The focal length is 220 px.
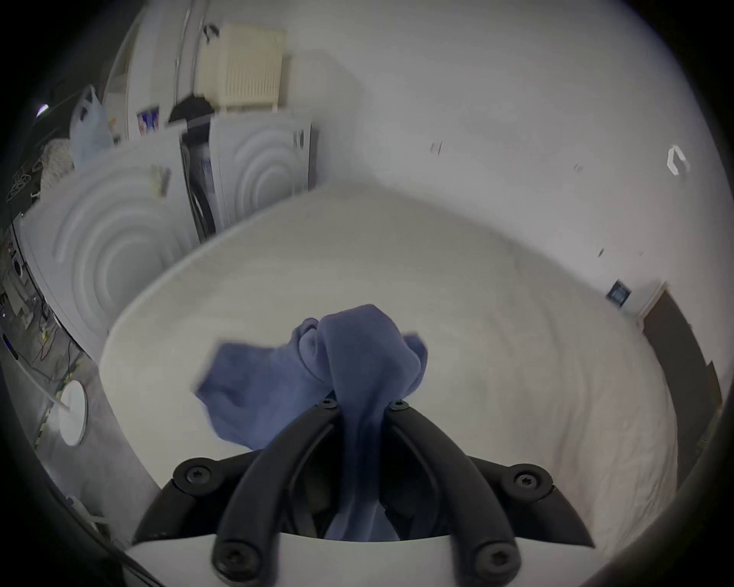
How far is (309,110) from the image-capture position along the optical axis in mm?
881

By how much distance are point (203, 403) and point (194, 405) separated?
0.77 inches

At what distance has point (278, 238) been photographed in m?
0.528

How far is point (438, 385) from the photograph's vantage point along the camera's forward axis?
12.41 inches

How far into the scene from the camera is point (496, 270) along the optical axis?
0.593 metres

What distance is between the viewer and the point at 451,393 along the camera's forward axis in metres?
0.306

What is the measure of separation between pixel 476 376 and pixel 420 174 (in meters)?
0.920

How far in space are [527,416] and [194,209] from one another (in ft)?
3.372

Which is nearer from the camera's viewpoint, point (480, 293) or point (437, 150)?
point (480, 293)

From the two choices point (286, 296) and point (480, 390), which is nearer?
point (480, 390)

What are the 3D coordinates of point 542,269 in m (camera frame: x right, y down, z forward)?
(0.723, -0.105, 0.706)

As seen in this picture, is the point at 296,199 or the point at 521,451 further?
the point at 296,199

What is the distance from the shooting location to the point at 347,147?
96.1 cm

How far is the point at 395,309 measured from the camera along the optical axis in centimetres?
41.4

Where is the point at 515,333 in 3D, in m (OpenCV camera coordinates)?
(0.336, 0.088, 0.415)

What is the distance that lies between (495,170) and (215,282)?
1081 mm

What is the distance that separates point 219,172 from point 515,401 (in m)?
0.996

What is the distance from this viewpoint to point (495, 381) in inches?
12.84

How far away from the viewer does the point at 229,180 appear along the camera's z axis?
1.971 ft

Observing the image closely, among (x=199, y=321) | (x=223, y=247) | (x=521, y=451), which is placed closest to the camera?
(x=521, y=451)

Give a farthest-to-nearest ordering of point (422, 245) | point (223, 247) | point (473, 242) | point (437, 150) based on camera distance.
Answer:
point (437, 150), point (473, 242), point (422, 245), point (223, 247)

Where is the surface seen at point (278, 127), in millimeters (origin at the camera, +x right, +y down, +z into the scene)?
(-360, -682, 667)

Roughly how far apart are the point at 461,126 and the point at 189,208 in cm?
108.0
